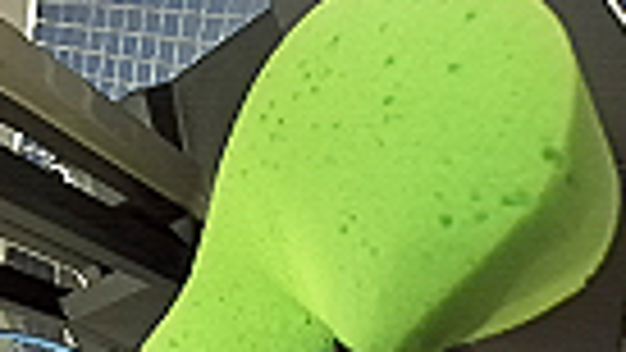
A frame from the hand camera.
Operator: Based on this photo, what's the distance between the surface at column 148, row 16 and the surface at column 153, row 294?
Robot: approx. 0.775 m
Operator: From this vantage point, how far off is the surface at column 185, row 93?
Robot: approx. 0.513 m
Operator: Identify the one closer to the camera: the surface at column 148, row 16 or the surface at column 614, row 134.
Robot: the surface at column 614, row 134
Operator: Depth difference? the surface at column 207, row 2 vs. the surface at column 596, row 34.
Robot: approx. 0.495 m
